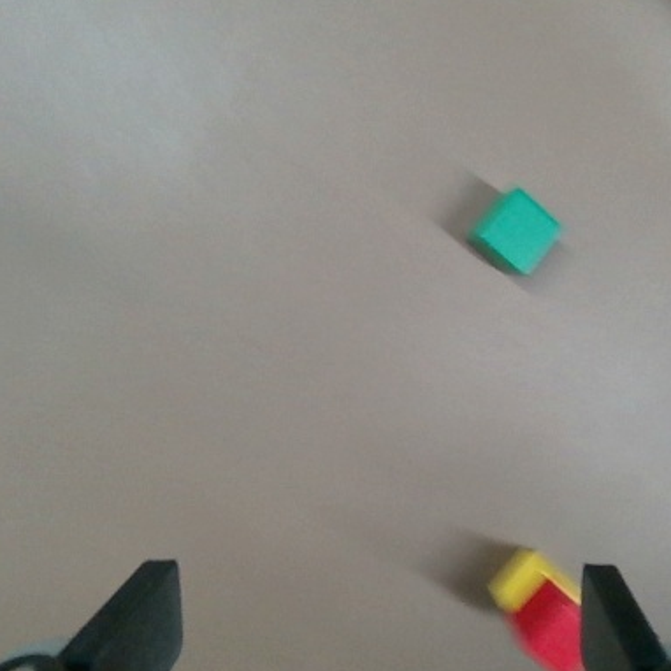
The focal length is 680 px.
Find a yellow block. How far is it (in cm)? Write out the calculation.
Pixel: (527, 569)
Edge pixels: (515, 612), (555, 568)
Span in the image = √((555 - 515)² + (612 - 568)²) = 59 px
Physical span ≈ 5.0 cm
Distance from the camera = focal length × physical span / span in the image = 680 × 5.0 / 59 = 57.6 cm
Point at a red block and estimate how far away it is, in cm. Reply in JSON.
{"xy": [547, 622], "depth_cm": 53.3}
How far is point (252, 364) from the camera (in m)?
0.55
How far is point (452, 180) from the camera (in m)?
0.55
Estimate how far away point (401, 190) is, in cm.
54.9
